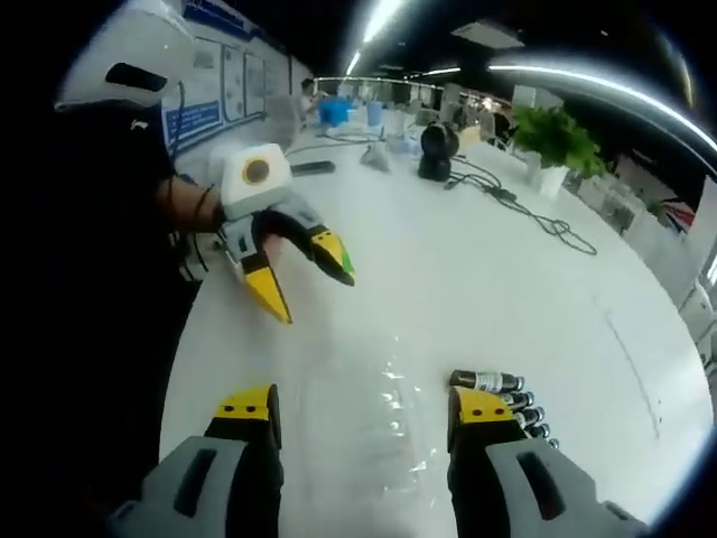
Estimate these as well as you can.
**How far do you reckon the end bottle located at (484, 381) is from the spot at (569, 341)?**
0.158 m

**Which is farther out, the spot at (182, 204) or the end bottle located at (484, 381)?**
The spot at (182, 204)

**Work out how far the spot at (411, 216) is from the spot at (282, 219).**
0.228 m

**From this vantage point, how far off is the spot at (411, 216)?**
0.379 m

